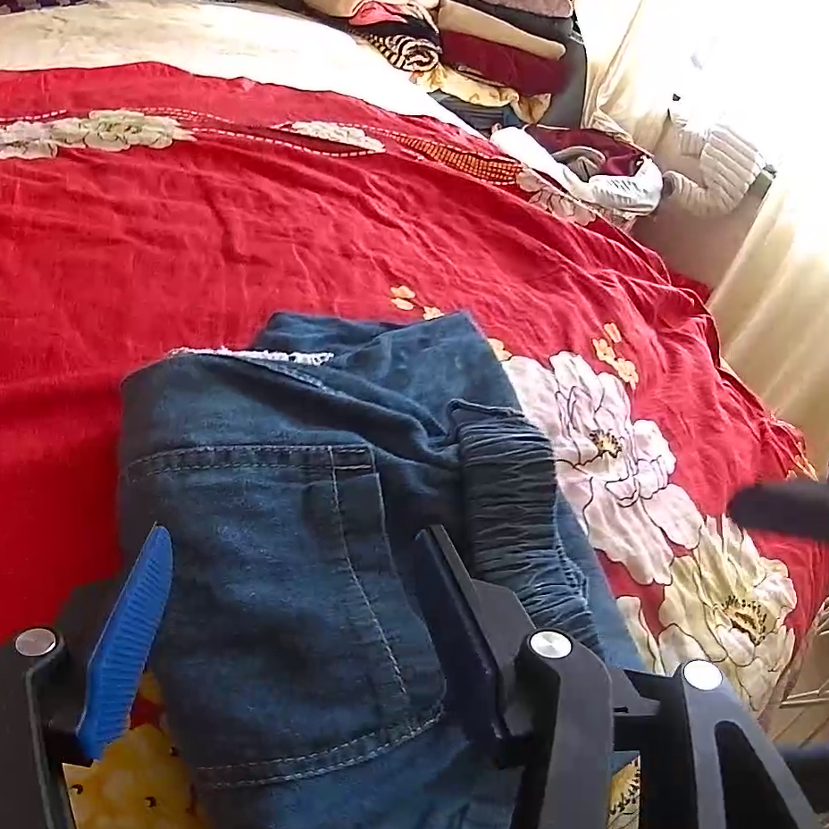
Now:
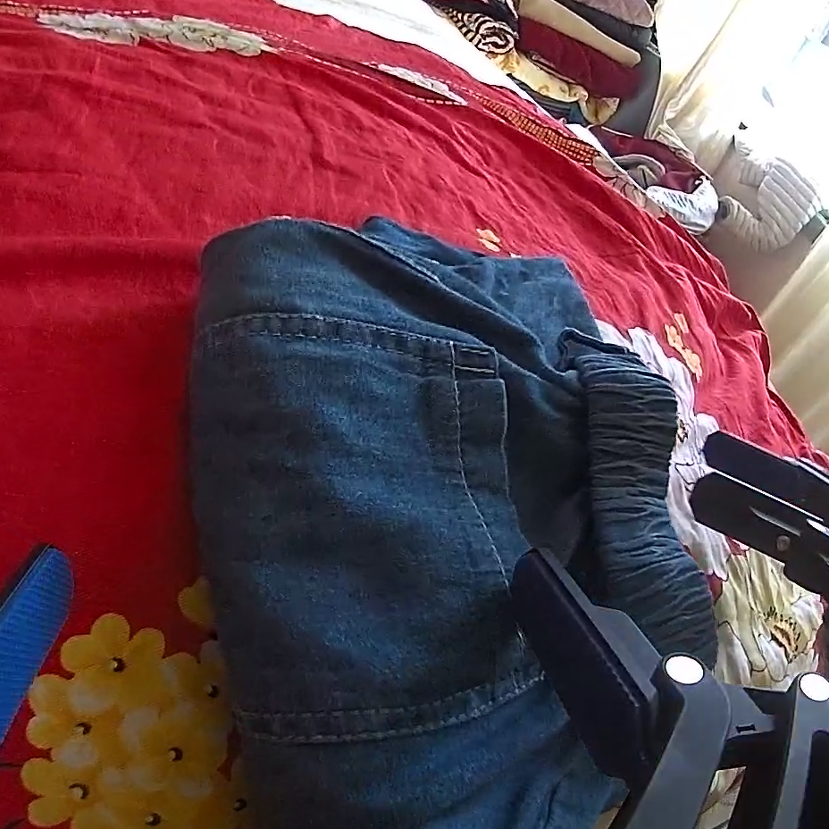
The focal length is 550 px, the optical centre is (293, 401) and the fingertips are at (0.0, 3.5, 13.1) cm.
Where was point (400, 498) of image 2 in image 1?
[290, 592]
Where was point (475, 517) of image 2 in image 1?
[359, 598]
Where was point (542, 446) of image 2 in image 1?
[425, 522]
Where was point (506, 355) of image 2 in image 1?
[385, 446]
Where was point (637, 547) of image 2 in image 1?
[520, 599]
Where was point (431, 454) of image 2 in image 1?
[317, 550]
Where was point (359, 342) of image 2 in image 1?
[246, 464]
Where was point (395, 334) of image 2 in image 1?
[278, 450]
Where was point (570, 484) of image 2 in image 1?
[454, 551]
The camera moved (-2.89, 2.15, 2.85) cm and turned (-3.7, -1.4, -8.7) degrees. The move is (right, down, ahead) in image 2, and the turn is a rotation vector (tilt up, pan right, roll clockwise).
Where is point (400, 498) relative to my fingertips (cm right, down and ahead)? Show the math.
Same point in image 1: (290, 592)
Lens distortion: small
With the camera's turn undone = (290, 592) rotated by (3.7, 1.4, 8.7) degrees = (278, 552)
Parallax in x = 278 - 400 = -122 px
Pixels from centre = 278 - 293 = -15 px
Depth = (focal length * move right - pixels from centre * move ahead) / parallax = (550 * (-2.89) - (-15) * 2.85) / (-122) = (-1589.5 - (-42.75)) / (-122) = -1546.75 / (-122) = 12.7 cm
Right of the camera = (x - centre x) * depth / focal length = (400 - 293) * 12.7 / 550 = 2.5 cm
Down from the camera = (y - centre y) * depth / focal length = (498 - 401) * 12.7 / 550 = 2.2 cm
From the fingertips = (right, down, depth) - fingertips = (2.5, 2.2, 12.7) - (0.0, 3.5, 13.1) = (2.5, -1.3, -0.4) cm
Between the fingers? maybe
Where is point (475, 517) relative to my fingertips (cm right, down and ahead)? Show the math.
Same point in image 1: (359, 598)
Lens distortion: too large to triangulate
Depth by eye: about 12.3 cm
Right of the camera: about 4.3 cm
Down from the camera: about 2.7 cm
From the fingertips = (right, down, depth) - fingertips = (4.3, 2.7, 12.3) - (0.0, 3.5, 13.1) = (4.3, -0.8, -0.8) cm
Between the fingers? maybe
